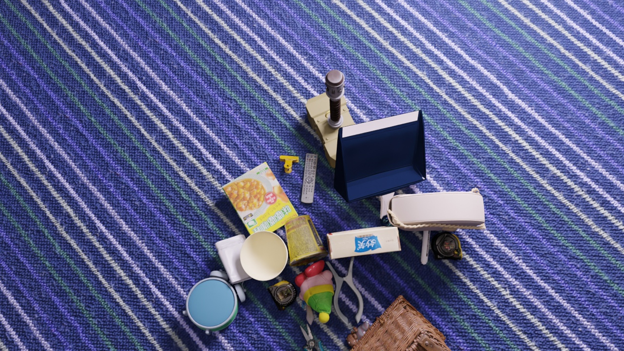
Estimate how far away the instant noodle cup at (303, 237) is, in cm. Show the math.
Edges: (293, 218), (311, 262)
True size ~ 11.9 cm
Size in the image = sqrt((311 - 293)**2 + (262 - 218)**2) = 48 px
Focal length ~ 450 px
Depth = focal length * true size / size in the image = 450 * 11.9 / 48 = 111.6 cm
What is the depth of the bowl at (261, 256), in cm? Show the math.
Edges: (264, 231), (264, 281)
True size ~ 12.4 cm
Size in the image = 281 - 231 = 50 px
Depth = focal length * true size / size in the image = 450 * 12.4 / 50 = 111.6 cm
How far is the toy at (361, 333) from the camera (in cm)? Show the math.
Edges: (368, 320), (348, 345)
True size ~ 7.8 cm
Size in the image = sqrt((368 - 348)**2 + (345 - 320)**2) = 32 px
Depth = focal length * true size / size in the image = 450 * 7.8 / 32 = 109.7 cm
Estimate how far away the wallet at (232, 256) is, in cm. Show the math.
Edges: (229, 237), (243, 281)
True size ~ 11.5 cm
Size in the image = sqrt((243 - 229)**2 + (281 - 237)**2) = 46 px
Depth = focal length * true size / size in the image = 450 * 11.5 / 46 = 112.5 cm
